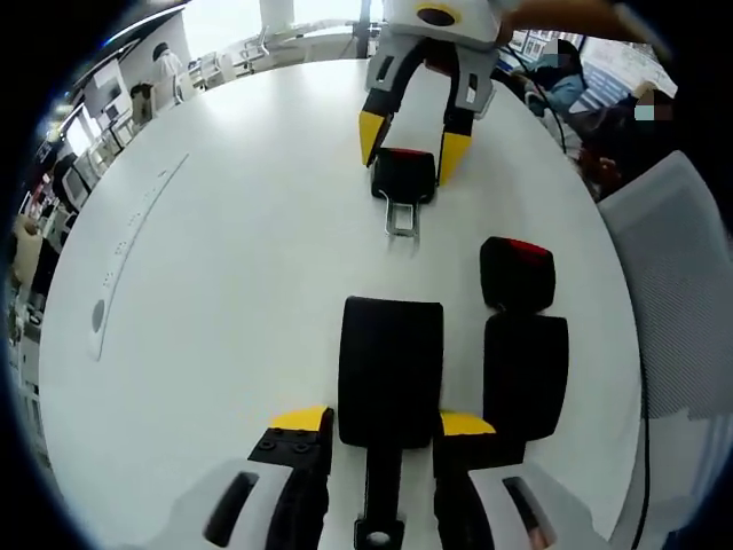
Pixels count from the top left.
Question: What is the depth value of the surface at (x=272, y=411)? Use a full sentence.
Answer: The distance between the lens and the surface at (x=272, y=411) is 12.1 cm.

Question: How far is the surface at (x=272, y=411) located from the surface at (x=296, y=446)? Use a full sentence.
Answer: A string stretched from the surface at (x=272, y=411) to the surface at (x=296, y=446) would measure 6.4 cm.

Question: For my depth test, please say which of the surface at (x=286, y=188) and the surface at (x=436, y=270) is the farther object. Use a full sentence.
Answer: Of the surface at (x=286, y=188) and the surface at (x=436, y=270), the one with the larger depth is the surface at (x=286, y=188).

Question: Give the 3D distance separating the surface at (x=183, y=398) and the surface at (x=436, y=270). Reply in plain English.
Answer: Straight-line distance, the surface at (x=183, y=398) to the surface at (x=436, y=270): 20.0 cm.

